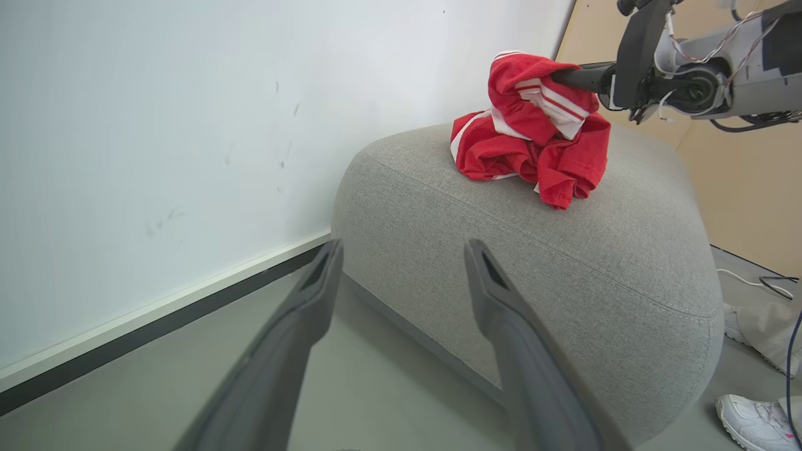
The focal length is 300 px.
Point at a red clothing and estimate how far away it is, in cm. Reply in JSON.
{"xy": [532, 145], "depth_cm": 37.8}
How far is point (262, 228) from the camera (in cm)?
55.1
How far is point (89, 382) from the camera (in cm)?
39.9
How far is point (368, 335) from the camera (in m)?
0.57
